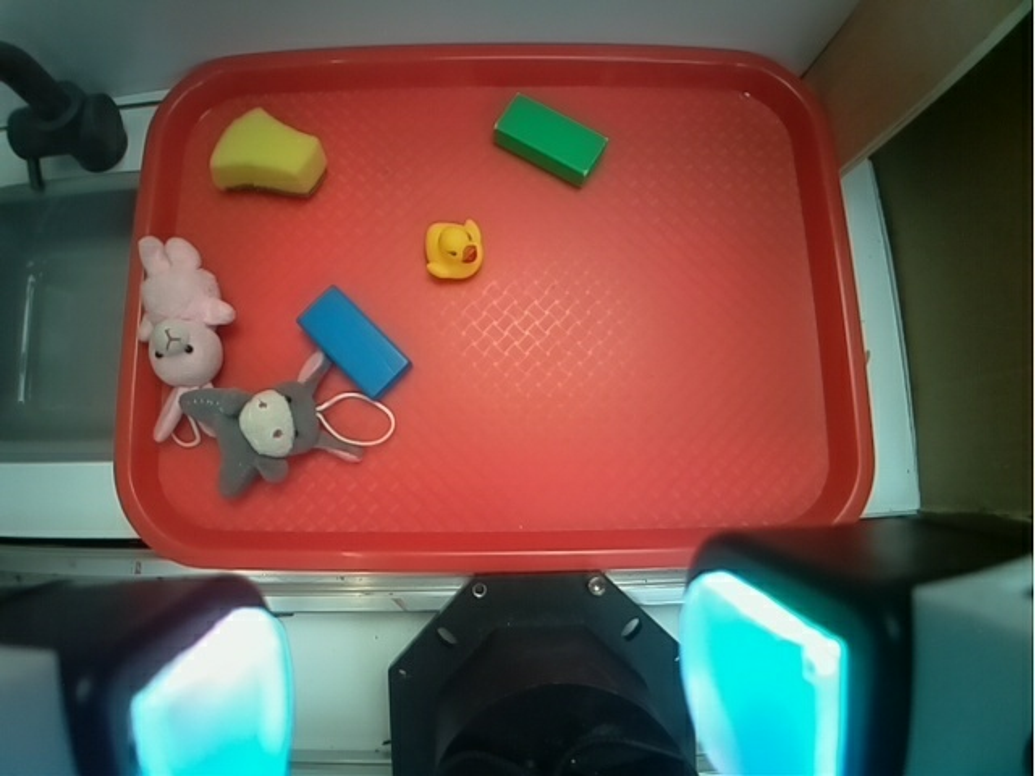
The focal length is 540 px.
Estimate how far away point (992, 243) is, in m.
0.24
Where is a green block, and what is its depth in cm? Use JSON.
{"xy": [550, 141], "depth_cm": 29.3}
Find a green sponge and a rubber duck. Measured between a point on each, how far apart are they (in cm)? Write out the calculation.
Green sponge: pixel (267, 154), depth ≈ 27.9 cm
Rubber duck: pixel (455, 246), depth ≈ 27.9 cm
Offset across the image ≈ 11.4 cm
Depth offset = 27.9 − 27.9 = 0.0 cm
Distance = √(offset across the image² + depth offset²) = √(11.4² + 0.0²) = 11.4 cm
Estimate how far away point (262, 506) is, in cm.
27.7
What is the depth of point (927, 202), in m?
0.28
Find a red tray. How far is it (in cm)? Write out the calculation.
Location: (680, 487)
Opposite edges: (494, 46), (494, 571)
Size in pixels = 571 − 46 = 525 px
True size ≈ 29.2 cm
Depth = focal length × true size ÷ size in pixels = 540 × 29.2 ÷ 525 = 30.0 cm
